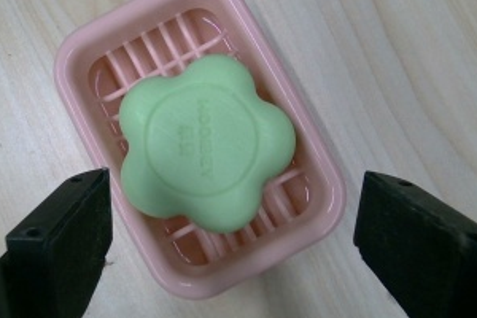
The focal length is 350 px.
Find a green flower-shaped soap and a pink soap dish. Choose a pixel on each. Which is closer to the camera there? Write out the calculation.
Green flower-shaped soap: at (210, 137), depth ≈ 11.7 cm
Pink soap dish: at (186, 21), depth ≈ 16.0 cm
Comparison: 11.7 < 16.0
Closer to the camera: green flower-shaped soap
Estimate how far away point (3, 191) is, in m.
0.173
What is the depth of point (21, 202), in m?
0.172
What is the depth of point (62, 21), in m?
0.176
